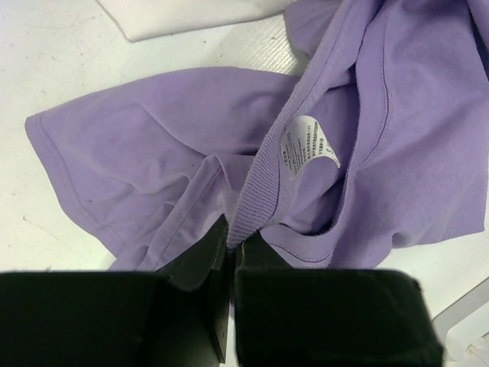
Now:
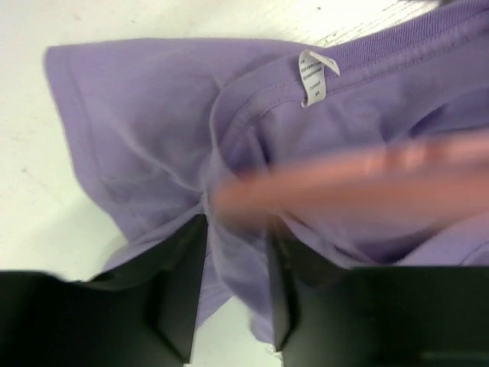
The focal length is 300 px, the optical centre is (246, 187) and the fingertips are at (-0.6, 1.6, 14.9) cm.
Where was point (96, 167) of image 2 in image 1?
[76, 196]
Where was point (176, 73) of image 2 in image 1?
[116, 109]
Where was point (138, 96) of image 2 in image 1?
[93, 132]
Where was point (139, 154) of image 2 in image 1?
[104, 174]
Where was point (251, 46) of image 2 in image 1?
[161, 78]
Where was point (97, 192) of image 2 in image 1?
[80, 217]
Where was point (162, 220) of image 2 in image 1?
[138, 229]
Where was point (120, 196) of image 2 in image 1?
[100, 216]
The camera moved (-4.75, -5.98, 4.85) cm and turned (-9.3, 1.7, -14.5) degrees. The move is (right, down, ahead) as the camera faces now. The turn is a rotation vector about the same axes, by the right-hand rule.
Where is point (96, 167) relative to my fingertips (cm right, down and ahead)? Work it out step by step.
Match in image 1: (76, 196)
Lens distortion: small
Without the rotation = (76, 196) rotated by (9.3, -1.7, 14.5) degrees = (70, 101)
Shift in y = 101 − 167 = -66 px
Pixels from centre = 101 − 187 = -86 px
Depth = (focal length × move down − pixels from centre × move ahead) / shift = (300 × (-5.98) − (-86) × 4.85) / (-66) = (-1794 − (-417.1)) / (-66) = -1376.9 / (-66) = 20.9 cm
Right of the camera = (x − centre x) × depth / focal length = (96 − 246) × 20.9 / 300 = -10.4 cm
Down from the camera = (y − centre y) × depth / focal length = (167 − 187) × 20.9 / 300 = -1.4 cm
From the fingertips = (right, down, depth) − fingertips = (-10.4, -1.4, 20.9) − (-0.6, 1.6, 14.9) = (-9.8, -3.0, 6.0) cm
Between the fingers? no
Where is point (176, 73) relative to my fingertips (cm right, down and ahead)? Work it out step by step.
Match in image 1: (116, 109)
Lens distortion: small
Without the rotation = (116, 109) rotated by (9.3, -1.7, 14.5) degrees = (128, 19)
Shift in y = 19 − 73 = -54 px
Pixels from centre = 19 − 187 = -168 px
Depth = (focal length × move down − pixels from centre × move ahead) / shift = (300 × (-5.98) − (-168) × 4.85) / (-54) = (-1794 − (-814.8)) / (-54) = -979.2 / (-54) = 18.1 cm
Right of the camera = (x − centre x) × depth / focal length = (176 − 246) × 18.1 / 300 = -4.2 cm
Down from the camera = (y − centre y) × depth / focal length = (73 − 187) × 18.1 / 300 = -6.9 cm
From the fingertips = (right, down, depth) − fingertips = (-4.2, -6.9, 18.1) − (-0.6, 1.6, 14.9) = (-3.6, -8.5, 3.2) cm
Between the fingers? no
